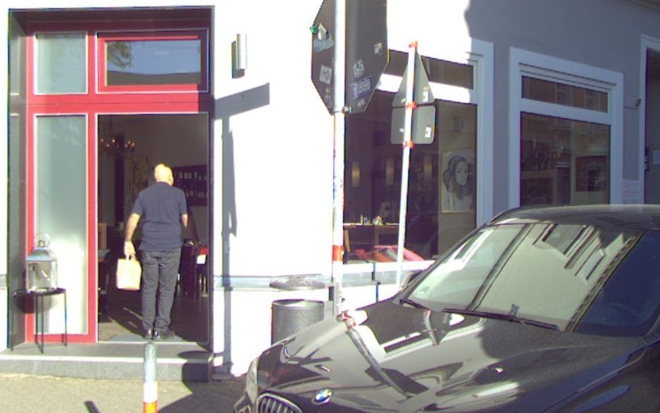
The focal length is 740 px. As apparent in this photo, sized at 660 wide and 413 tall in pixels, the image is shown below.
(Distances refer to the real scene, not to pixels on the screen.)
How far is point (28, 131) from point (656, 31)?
8.85 m

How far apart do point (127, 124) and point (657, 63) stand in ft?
32.5

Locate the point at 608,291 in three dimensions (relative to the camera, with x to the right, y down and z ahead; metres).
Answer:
(1.96, 0.58, 5.37)

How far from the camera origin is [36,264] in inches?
277

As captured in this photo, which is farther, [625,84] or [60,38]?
[625,84]

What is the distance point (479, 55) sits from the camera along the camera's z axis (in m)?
8.62

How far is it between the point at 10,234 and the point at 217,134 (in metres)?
2.13

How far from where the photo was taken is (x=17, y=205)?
6.99 metres

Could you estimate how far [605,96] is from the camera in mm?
10721

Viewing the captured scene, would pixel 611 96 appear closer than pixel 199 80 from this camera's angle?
No

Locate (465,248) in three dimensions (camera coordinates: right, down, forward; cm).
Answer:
(81, 24, 451)

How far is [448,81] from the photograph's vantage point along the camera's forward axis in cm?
909

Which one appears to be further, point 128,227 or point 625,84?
point 625,84

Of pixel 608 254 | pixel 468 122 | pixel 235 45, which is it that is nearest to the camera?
pixel 608 254

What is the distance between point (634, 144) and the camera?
10.8 meters

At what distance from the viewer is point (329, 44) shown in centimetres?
502

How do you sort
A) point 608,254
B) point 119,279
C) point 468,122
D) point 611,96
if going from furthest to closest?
point 611,96
point 468,122
point 119,279
point 608,254

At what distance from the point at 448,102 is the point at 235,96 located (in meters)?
3.31

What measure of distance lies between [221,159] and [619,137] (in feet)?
20.7

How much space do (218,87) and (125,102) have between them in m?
1.02

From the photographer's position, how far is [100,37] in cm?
708

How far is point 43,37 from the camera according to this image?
716 centimetres

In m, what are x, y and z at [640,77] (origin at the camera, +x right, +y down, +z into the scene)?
(5.15, -2.06, 12.73)
